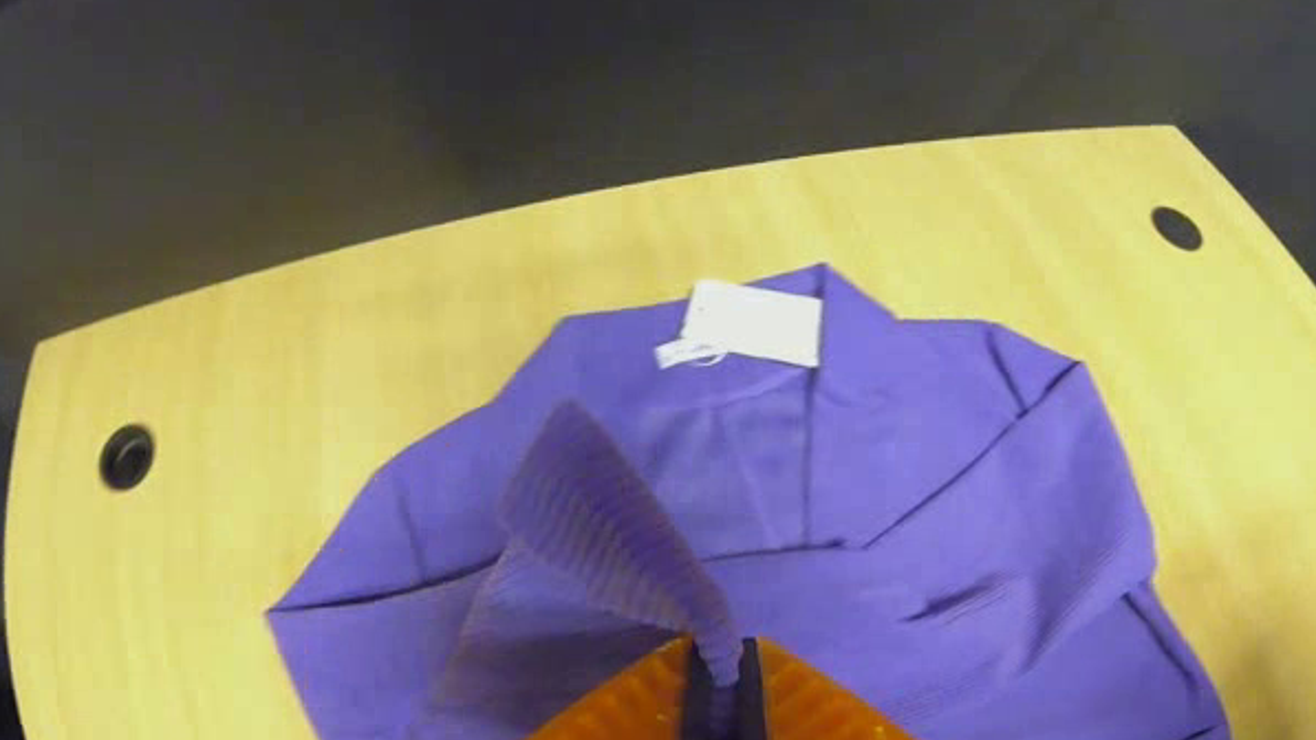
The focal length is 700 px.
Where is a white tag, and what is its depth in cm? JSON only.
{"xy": [761, 324], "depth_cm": 45.2}
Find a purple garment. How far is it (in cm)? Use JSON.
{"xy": [869, 512], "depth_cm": 37.6}
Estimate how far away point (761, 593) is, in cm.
34.5
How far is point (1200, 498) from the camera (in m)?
0.383
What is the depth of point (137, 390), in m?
0.407
